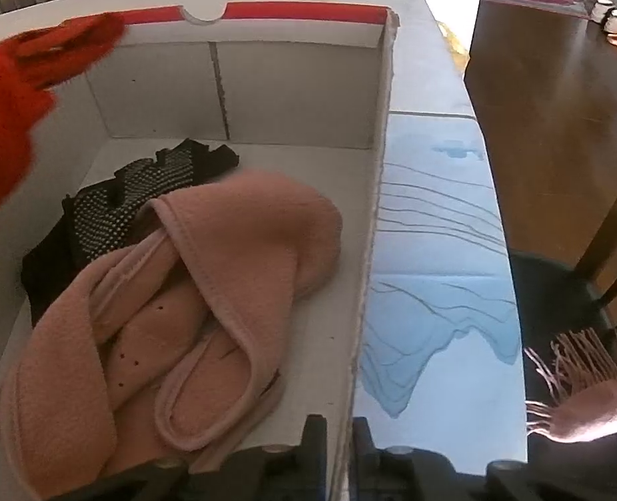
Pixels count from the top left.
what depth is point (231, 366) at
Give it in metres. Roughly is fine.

0.23

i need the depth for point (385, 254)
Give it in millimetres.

283

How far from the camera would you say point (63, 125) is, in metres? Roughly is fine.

0.30

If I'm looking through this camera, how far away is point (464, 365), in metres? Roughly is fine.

0.24

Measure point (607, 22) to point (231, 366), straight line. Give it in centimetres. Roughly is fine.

258

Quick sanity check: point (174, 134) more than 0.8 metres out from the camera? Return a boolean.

False

